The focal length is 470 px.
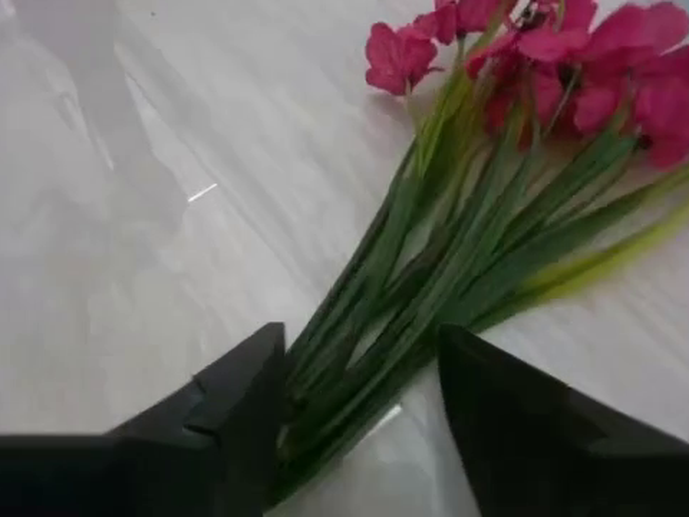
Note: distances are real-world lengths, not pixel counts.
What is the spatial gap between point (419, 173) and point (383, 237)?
0.020 m

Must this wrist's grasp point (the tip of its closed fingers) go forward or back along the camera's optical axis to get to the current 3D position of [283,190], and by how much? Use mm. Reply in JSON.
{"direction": "forward", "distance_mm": 37}

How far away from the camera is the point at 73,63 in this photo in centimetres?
18.4

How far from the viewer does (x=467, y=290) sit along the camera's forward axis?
112 millimetres

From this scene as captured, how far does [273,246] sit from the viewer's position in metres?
0.136

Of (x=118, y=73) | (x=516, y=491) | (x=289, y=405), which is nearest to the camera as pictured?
(x=516, y=491)

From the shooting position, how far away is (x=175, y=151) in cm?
15.7

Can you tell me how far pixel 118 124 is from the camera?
165 mm

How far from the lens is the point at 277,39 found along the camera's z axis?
18.5 cm

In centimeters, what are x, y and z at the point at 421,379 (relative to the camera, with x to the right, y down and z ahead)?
(1.8, 2.8, 10.9)

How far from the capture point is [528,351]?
0.369ft

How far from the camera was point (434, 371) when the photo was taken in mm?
110

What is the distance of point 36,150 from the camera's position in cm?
16.0

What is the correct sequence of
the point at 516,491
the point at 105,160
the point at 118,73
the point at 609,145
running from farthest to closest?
1. the point at 118,73
2. the point at 105,160
3. the point at 609,145
4. the point at 516,491

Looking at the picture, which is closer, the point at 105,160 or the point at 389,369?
the point at 389,369

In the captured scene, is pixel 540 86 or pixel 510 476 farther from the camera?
pixel 540 86

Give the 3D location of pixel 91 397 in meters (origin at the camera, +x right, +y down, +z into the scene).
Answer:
(-0.065, 0.036, 0.116)

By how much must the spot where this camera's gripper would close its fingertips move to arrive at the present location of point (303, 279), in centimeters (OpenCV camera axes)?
(-1.7, -1.3, 2.1)

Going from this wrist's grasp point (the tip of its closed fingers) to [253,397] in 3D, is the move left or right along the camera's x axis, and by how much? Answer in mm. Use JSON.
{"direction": "left", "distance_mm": 19}

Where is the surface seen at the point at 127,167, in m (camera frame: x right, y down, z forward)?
(-0.074, -0.031, 0.154)

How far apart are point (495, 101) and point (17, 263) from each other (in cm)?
14.8

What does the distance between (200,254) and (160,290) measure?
15 millimetres

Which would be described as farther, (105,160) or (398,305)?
(105,160)

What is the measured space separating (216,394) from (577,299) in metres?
0.092

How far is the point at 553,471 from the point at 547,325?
5.6 cm

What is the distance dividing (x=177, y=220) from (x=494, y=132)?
97mm

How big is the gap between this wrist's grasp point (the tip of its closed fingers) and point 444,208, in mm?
40
